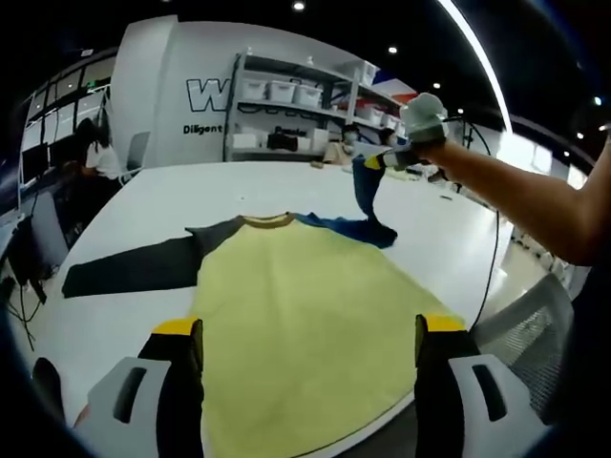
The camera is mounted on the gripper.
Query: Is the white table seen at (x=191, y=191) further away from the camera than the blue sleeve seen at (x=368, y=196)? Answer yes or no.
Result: yes
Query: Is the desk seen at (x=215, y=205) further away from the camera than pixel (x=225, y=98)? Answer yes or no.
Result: no
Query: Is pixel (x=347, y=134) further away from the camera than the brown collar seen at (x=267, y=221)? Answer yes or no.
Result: yes
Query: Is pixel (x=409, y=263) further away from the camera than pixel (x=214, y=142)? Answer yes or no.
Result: no
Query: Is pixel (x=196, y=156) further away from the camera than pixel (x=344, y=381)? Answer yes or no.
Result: yes
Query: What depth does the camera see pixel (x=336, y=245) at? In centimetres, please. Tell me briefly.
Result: Close to 39.7cm.
